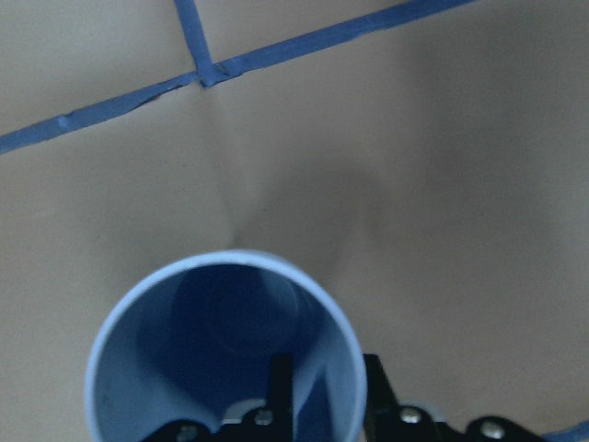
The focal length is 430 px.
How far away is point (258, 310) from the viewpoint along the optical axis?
0.224m

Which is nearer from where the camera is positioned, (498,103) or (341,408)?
(341,408)

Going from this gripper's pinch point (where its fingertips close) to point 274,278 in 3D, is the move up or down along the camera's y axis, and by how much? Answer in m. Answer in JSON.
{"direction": "up", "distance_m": 0.028}

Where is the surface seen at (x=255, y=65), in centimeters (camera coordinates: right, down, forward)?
(-2.2, -7.9, 21.9)

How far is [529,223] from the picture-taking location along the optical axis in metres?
0.222

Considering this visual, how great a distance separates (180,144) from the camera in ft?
0.723

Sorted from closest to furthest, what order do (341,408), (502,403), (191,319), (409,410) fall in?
(409,410)
(341,408)
(191,319)
(502,403)

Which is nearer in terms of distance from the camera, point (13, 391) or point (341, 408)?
point (341, 408)

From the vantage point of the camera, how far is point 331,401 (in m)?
0.146

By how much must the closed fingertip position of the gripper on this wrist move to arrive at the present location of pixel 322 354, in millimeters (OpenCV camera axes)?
(-2, -4, 12)

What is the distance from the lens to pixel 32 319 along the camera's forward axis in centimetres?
22.5

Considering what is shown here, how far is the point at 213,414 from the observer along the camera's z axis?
0.174 meters

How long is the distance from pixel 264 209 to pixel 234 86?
65mm

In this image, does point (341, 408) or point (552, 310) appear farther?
point (552, 310)

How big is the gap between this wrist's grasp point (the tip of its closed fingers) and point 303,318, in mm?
55

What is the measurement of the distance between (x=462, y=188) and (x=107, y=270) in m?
0.191

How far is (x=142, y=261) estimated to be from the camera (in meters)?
0.223

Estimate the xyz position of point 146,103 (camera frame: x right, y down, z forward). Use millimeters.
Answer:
(-78, -60, 220)

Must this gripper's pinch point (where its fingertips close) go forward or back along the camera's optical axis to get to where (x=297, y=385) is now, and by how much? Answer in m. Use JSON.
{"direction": "forward", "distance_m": 0.022}

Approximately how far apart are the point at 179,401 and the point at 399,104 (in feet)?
0.566

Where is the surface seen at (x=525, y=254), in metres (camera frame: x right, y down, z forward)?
(0.119, 0.018, 0.223)

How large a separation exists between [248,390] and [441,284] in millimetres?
111

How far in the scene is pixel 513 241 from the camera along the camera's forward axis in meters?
0.222

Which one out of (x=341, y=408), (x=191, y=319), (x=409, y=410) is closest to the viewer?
(x=409, y=410)

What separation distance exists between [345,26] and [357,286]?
13.5 cm

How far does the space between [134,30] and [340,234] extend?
14.9cm

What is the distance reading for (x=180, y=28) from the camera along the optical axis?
0.218 m
